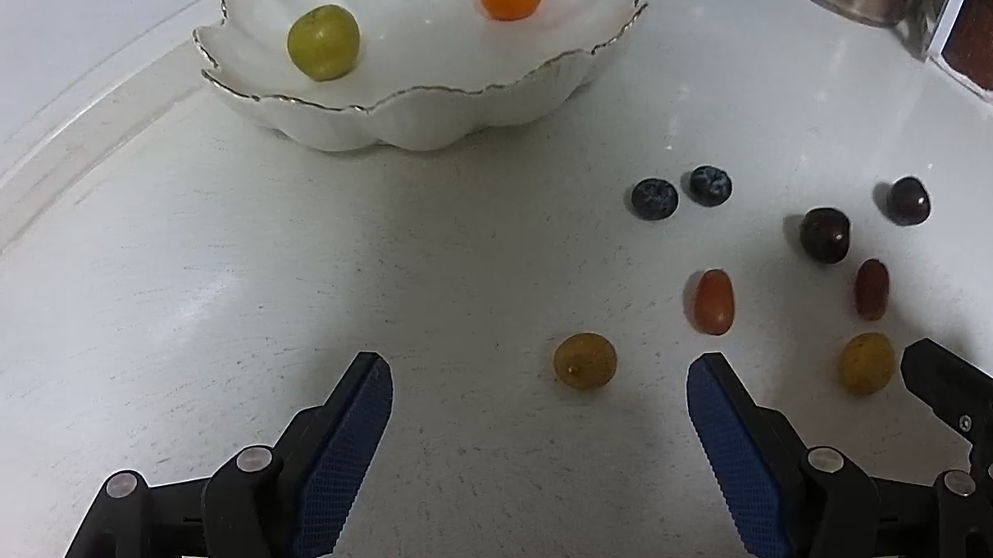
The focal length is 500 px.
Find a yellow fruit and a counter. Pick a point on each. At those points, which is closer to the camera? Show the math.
Yellow fruit: at (584, 362), depth ≈ 17.8 cm
Counter: at (463, 533), depth ≈ 15.4 cm
Depths: 15.4 < 17.8
Closer: counter
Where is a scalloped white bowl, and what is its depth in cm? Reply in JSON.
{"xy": [594, 57], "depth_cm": 22.9}
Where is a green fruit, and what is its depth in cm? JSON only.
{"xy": [324, 43], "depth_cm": 27.3}
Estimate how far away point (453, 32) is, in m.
0.337
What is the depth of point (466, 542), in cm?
15.2
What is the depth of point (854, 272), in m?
0.221
